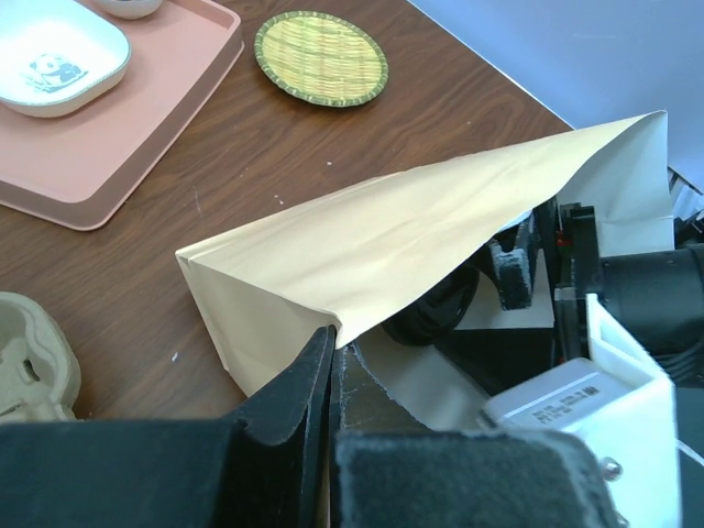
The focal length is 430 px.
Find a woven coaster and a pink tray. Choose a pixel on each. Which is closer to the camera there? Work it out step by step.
Woven coaster: at (316, 55), depth ≈ 58.2 cm
Pink tray: at (72, 167), depth ≈ 40.9 cm
Depths: 40.9 < 58.2
Closer: pink tray
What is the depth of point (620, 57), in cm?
63.6
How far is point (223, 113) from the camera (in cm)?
50.8
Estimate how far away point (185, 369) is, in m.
0.369
